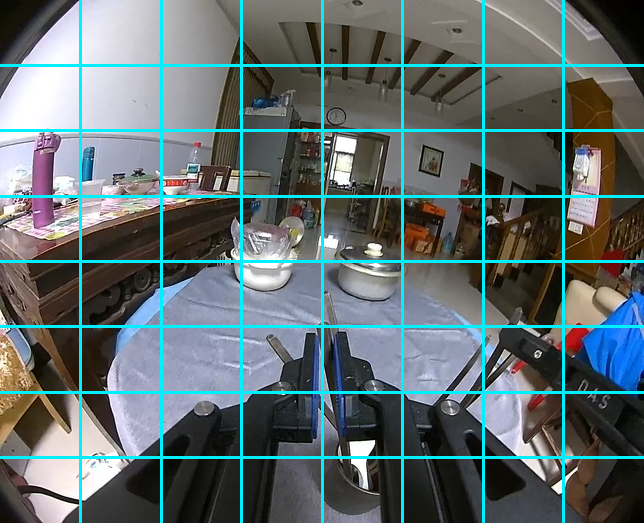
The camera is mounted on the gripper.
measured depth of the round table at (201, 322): 459 mm
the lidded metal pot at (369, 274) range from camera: 638 mm
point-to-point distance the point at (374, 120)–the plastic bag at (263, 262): 4696 mm
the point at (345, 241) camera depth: 3917 mm
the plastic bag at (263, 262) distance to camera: 592 mm
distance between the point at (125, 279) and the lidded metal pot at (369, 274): 589 mm
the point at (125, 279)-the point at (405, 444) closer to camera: The point at (405, 444)
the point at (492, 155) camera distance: 3934 mm
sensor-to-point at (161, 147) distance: 1417 mm
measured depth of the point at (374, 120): 4022 mm
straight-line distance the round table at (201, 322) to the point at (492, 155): 5906 mm
